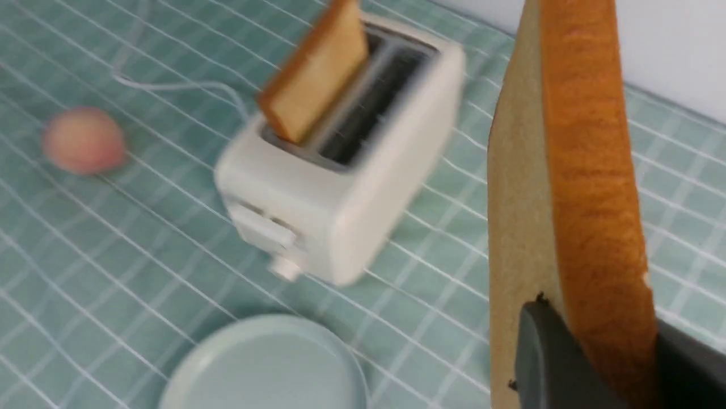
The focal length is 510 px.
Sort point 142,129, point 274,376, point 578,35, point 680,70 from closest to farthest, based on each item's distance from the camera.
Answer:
point 578,35, point 274,376, point 680,70, point 142,129

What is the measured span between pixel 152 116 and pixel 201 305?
258 millimetres

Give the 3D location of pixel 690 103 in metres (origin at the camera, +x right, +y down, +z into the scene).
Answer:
(0.353, -0.123, 0.576)

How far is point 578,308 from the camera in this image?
93 millimetres

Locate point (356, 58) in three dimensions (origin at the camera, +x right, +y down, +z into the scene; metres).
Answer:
(-0.015, -0.129, 0.428)

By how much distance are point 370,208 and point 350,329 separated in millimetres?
140

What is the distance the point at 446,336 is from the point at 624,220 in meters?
0.409

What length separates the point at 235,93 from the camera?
0.633 m

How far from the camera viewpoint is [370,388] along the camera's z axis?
46.8 centimetres

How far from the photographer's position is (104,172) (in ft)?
1.953

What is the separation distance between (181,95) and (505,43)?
0.407 meters

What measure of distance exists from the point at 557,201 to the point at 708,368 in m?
0.037

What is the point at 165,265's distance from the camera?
0.538 metres

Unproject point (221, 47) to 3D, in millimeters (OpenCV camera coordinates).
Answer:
(-199, -216, 672)

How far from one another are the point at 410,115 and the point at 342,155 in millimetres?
67

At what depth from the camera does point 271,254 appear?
49.2 cm

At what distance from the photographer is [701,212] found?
52.9 cm

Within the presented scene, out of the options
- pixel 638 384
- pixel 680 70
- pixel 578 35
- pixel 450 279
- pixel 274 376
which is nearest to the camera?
pixel 638 384

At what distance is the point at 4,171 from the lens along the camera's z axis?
1.974ft

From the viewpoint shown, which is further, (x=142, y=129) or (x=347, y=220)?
(x=142, y=129)

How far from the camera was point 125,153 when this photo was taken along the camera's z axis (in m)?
0.602

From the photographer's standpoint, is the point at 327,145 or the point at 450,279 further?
the point at 450,279

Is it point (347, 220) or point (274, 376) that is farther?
point (274, 376)
